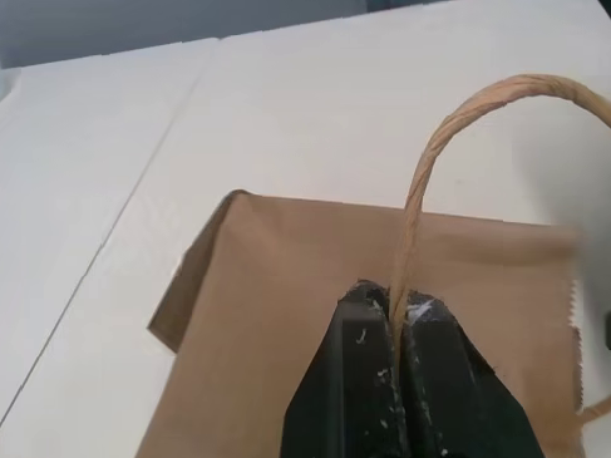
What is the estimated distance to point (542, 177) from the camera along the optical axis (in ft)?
0.916

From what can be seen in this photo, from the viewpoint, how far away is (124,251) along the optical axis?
1.113 ft

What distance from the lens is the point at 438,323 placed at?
0.074 metres

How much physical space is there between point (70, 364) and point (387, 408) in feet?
0.865

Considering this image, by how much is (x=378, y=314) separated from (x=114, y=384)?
8.74 inches

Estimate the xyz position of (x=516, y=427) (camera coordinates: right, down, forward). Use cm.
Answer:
(2.7, 2.5, 5.9)

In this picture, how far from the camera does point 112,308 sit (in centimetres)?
30.1

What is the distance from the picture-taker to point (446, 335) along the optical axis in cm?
7.1

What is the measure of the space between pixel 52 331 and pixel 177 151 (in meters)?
0.176

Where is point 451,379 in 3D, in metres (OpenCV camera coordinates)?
(0.019, 0.020, 0.064)

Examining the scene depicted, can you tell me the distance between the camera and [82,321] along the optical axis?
11.81 inches

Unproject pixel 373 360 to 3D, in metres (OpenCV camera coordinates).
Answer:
(0.009, 0.018, 0.067)

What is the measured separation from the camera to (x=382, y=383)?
64mm

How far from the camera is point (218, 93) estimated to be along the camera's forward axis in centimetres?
46.9

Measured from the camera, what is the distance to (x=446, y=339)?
0.070 m
